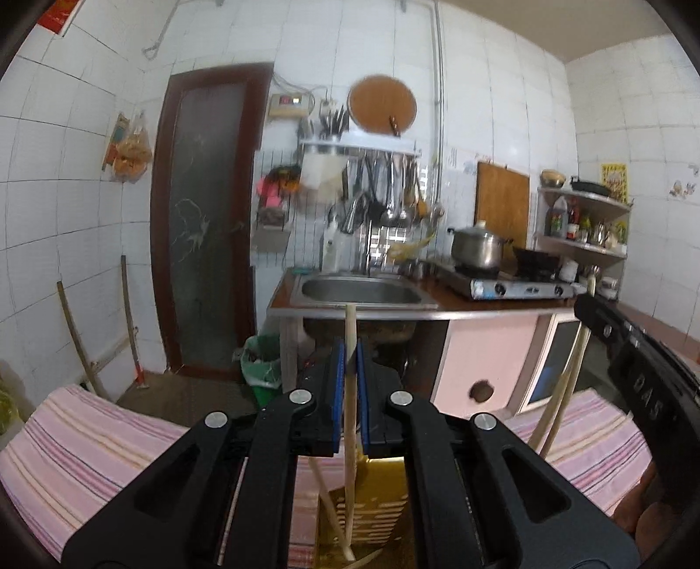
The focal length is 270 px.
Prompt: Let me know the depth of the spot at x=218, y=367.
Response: 1.49 m

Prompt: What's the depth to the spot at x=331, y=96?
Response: 1.17 m

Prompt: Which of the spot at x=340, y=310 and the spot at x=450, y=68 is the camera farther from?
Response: The spot at x=450, y=68

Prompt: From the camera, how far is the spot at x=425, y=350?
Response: 1.04 m

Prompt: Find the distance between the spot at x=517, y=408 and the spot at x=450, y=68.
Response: 2.00 m

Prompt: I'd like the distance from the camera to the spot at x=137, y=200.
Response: 1.16 m

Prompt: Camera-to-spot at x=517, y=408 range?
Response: 1.13 m

